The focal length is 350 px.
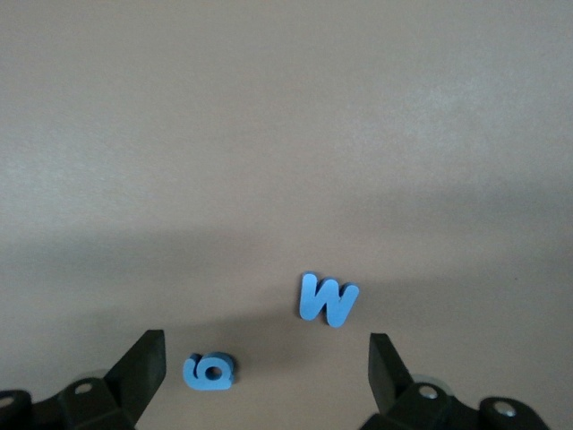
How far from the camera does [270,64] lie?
0.23 m

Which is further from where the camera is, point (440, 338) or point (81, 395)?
point (440, 338)

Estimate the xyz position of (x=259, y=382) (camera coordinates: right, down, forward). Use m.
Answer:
(-0.021, 0.116, 0.245)

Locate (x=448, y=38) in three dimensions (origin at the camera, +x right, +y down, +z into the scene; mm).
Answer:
(105, -119, 227)

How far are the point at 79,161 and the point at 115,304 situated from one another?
100 mm

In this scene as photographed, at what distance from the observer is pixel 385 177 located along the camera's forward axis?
0.23 meters

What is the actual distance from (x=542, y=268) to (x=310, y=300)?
0.538ft

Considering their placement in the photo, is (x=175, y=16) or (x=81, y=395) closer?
(x=81, y=395)

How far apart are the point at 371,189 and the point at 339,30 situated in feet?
0.35

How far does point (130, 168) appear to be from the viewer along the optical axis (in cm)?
23.1

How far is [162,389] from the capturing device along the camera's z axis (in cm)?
24.4

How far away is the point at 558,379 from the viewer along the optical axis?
0.810 ft

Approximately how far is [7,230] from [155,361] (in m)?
0.17

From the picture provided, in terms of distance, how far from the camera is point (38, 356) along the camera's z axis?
241mm

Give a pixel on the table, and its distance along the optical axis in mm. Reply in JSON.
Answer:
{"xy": [268, 134], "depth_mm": 230}

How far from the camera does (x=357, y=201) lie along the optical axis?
0.23m

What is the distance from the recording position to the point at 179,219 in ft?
0.77
